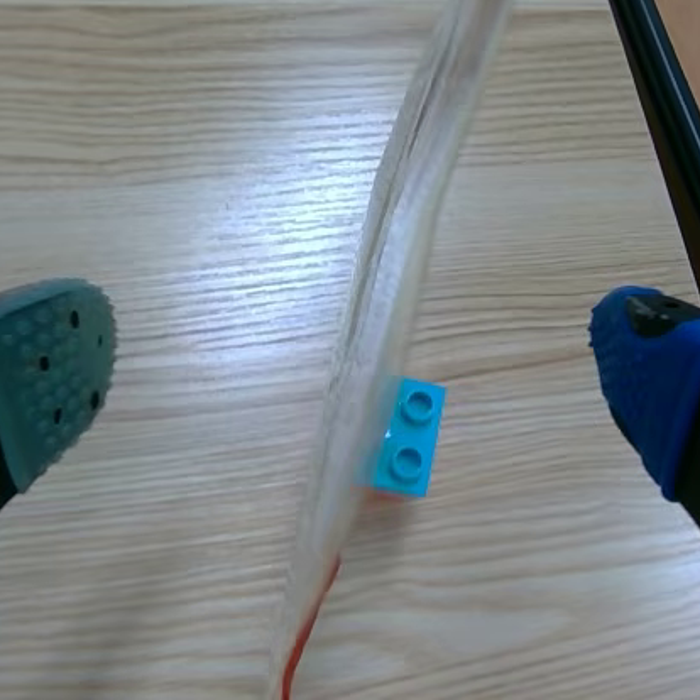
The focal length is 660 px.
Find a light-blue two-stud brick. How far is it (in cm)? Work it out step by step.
Location: (408, 440)
Edge pixels: (395, 492), (418, 381)
Size in pixels = sqrt((418 - 395)^2 + (492 - 381)^2) = 113 px
Real size: about 3.2 cm
Distance from the camera = focal length * real size / size in pixels = 660 * 3.2 / 113 = 18.7 cm
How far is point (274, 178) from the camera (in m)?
0.252
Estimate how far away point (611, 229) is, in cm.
27.9
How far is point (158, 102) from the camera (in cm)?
25.1
